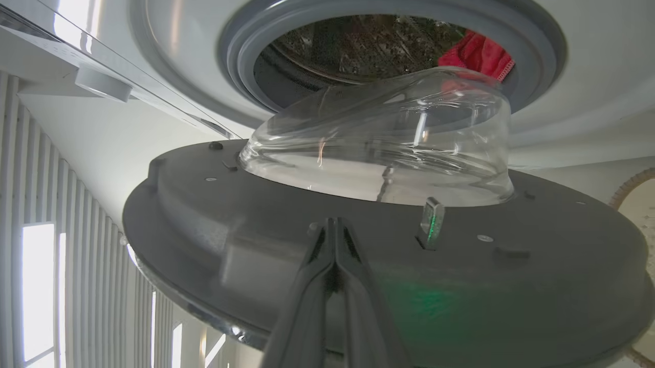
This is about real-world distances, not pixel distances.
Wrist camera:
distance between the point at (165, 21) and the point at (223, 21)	1.7 inches
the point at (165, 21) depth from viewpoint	6.8 inches
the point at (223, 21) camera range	6.7 inches
